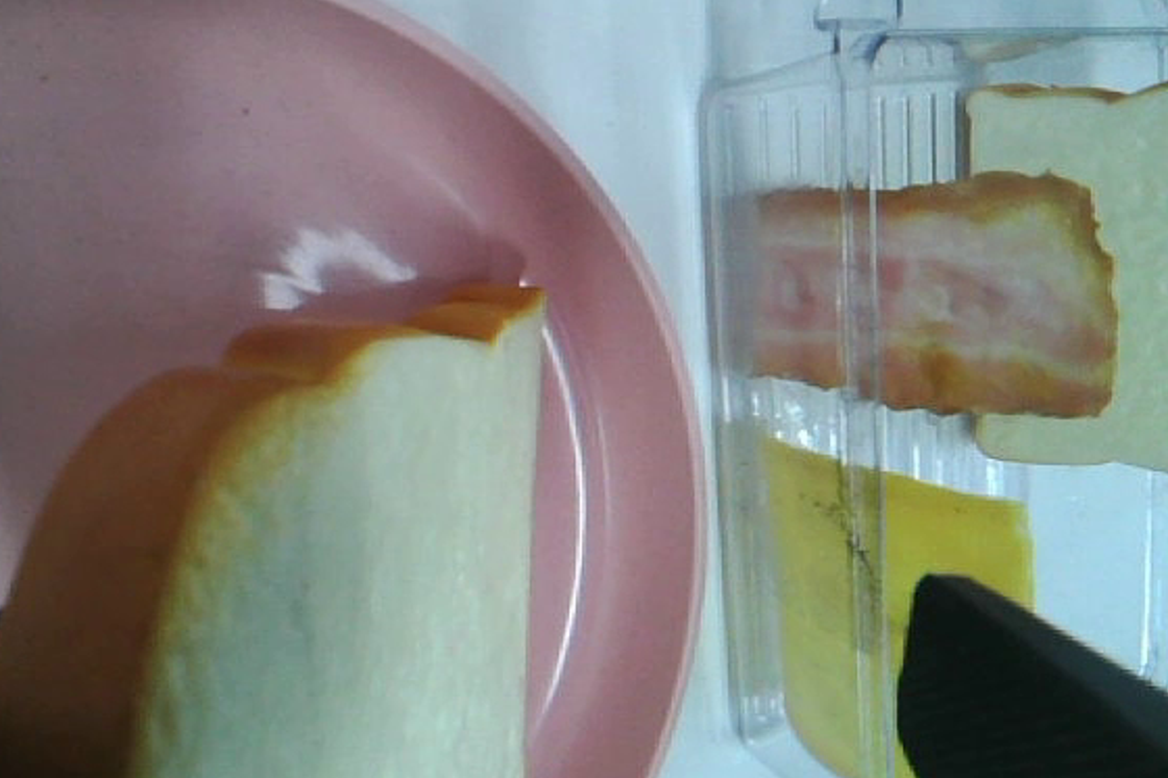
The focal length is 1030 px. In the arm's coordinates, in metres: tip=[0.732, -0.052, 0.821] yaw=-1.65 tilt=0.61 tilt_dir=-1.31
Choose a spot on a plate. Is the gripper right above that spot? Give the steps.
Plate: at (119, 147)
Going straight down, the gripper lands at: (241, 490)
Gap right in the picture ≈ -0.019 m
Gap up in the picture ≈ 0.061 m
Picture right, in the arm's axes = (cos(yaw), sin(yaw)) = (cos(-1.65), sin(-1.65)) = (-0.079, -0.997)
Picture up, in the arm's axes = (-sin(yaw), cos(yaw)) = (0.997, -0.079)
Move = gap right × picture right + gap up × picture up = -0.019 × (-0.079, -0.997) + 0.061 × (0.997, -0.079) = (0.062, 0.014) m
Target = tip + move = (0.732, -0.052) + (0.062, 0.014) = (0.794, -0.038) m
Length of the move = √(0.062² + 0.014²) = 0.064 m
Lined up (within 0.02 m)? 0.064 ≥ 0.02, so no
